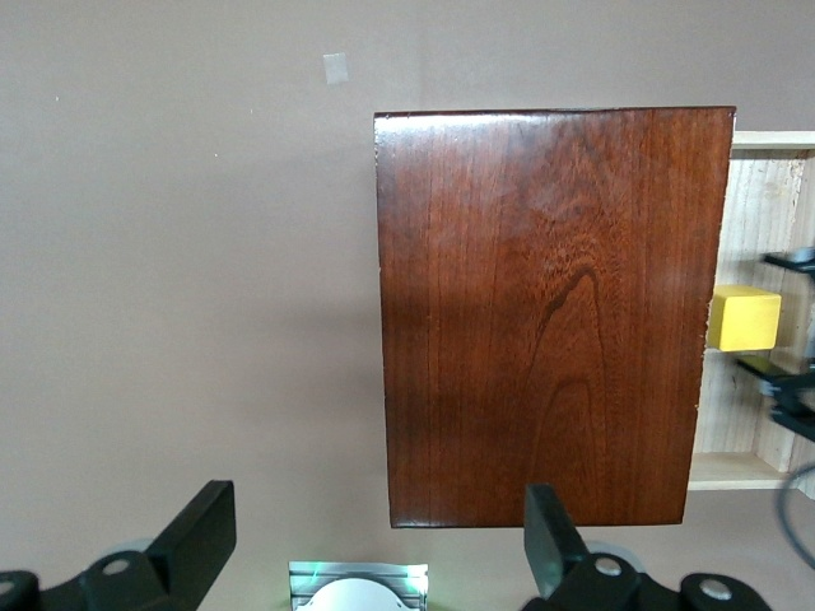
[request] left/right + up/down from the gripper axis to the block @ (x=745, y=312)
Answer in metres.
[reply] right by 0.30, then up by 0.04
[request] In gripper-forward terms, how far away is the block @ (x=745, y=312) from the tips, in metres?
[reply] 0.26
